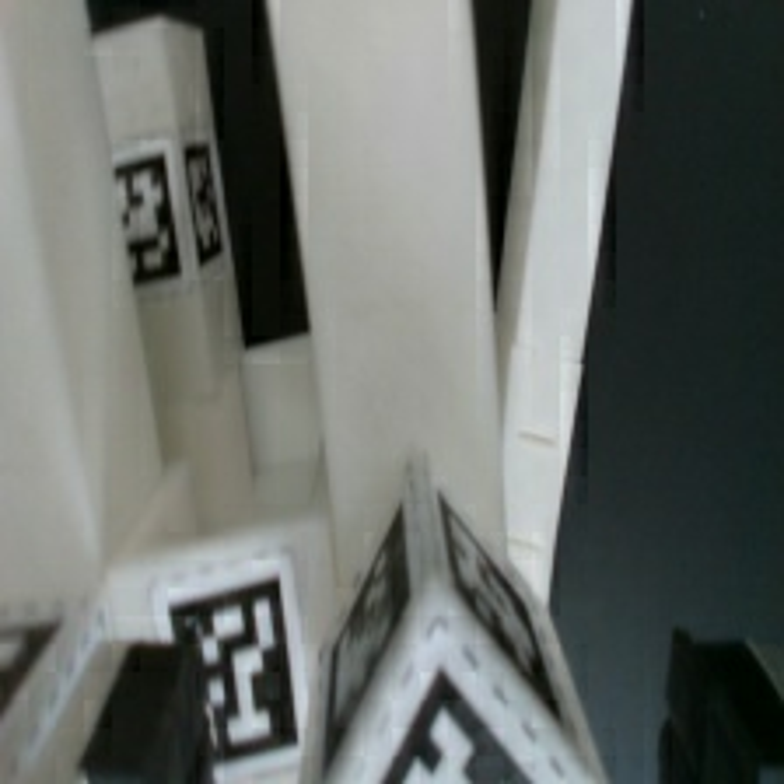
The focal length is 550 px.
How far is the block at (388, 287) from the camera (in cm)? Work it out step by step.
Real span: about 3.0 cm
Endpoints: (310, 294), (488, 279)
Span in pixels = sqrt((488 - 310)^2 + (294 - 279)^2) = 179 px
Distance from the camera = focal length * real span / span in pixels = 550 * 3.0 / 179 = 9.2 cm
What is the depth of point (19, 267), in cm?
9.0
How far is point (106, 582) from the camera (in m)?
0.100
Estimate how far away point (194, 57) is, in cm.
17.1
